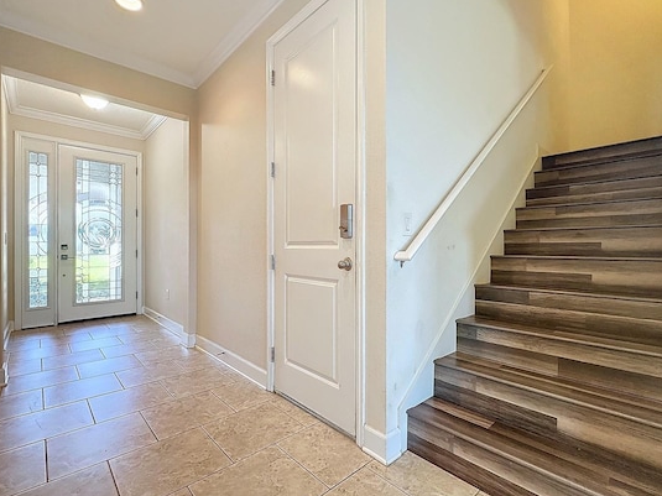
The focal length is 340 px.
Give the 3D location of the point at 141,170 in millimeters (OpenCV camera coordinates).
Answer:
(-2790, -1148, 5108)

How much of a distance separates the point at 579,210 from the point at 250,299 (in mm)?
2513

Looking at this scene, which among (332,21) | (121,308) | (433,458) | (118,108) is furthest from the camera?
(121,308)

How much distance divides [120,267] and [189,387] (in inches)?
129

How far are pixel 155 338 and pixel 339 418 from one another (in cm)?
279

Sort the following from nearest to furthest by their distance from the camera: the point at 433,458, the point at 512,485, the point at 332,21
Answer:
1. the point at 512,485
2. the point at 433,458
3. the point at 332,21

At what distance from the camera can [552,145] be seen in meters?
3.49

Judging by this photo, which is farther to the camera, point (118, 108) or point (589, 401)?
point (118, 108)

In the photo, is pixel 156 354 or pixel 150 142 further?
pixel 150 142

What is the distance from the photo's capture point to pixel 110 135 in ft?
16.0

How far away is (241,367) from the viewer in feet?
8.94

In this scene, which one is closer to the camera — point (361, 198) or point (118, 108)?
point (361, 198)

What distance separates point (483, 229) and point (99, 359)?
134 inches

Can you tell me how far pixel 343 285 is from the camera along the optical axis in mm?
1834

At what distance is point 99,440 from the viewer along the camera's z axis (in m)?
1.80

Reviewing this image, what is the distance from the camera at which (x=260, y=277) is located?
99.4 inches

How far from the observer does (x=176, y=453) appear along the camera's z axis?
170 centimetres

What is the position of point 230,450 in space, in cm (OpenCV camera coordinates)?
(-50, 102, 172)

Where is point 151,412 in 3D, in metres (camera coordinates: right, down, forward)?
(-1.10, 1.01, 2.11)

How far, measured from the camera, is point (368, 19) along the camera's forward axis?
169cm

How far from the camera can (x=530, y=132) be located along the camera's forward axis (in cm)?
298

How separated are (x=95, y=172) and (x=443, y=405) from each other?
5.21 metres

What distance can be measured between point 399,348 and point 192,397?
4.96 ft
